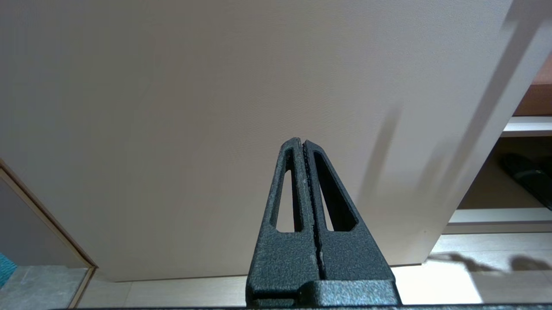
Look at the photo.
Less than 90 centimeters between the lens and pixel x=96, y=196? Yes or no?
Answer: Yes
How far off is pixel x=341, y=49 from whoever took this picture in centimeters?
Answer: 41.2
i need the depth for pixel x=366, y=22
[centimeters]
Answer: 38.8
